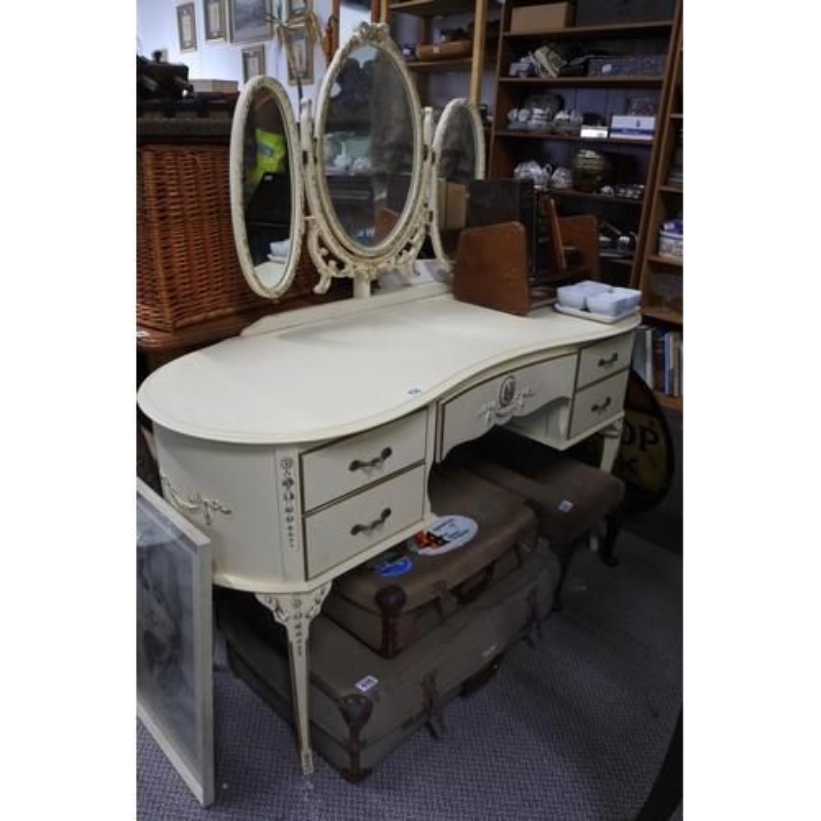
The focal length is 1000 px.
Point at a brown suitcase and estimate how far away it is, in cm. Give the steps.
Pixel: (373, 680)
Edge pixels: (258, 693), (541, 624)
Apparent span = √((541 − 258)² + (693 − 624)²) = 291 px
Actual span ≈ 68.9 cm
Depth = focal length × actual span / apparent span = 1000 × 68.9 / 291 = 236.8 cm
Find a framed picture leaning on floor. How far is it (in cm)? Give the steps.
Pixel: (176, 639)
Edge pixels: (143, 481), (202, 803)
Apparent span = √((202 − 143)² + (803 − 481)²) = 327 px
Actual span ≈ 73.0 cm
Depth = focal length × actual span / apparent span = 1000 × 73.0 / 327 = 223.2 cm
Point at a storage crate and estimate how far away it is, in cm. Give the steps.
Pixel: (192, 240)
Edge pixels: (165, 145), (214, 317)
Apparent span = √((214 − 165)² + (317 − 145)²) = 179 px
Actual span ≈ 40.1 cm
Depth = focal length × actual span / apparent span = 1000 × 40.1 / 179 = 224.0 cm
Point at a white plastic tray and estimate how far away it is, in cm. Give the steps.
Pixel: (596, 316)
Edge pixels: (554, 306), (637, 312)
Apparent span = √((637 − 554)² + (312 − 306)²) = 83 px
Actual span ≈ 21.9 cm
Depth = focal length × actual span / apparent span = 1000 × 21.9 / 83 = 263.9 cm
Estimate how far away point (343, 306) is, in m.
2.55
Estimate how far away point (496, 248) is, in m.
2.59
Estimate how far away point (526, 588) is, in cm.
260.2
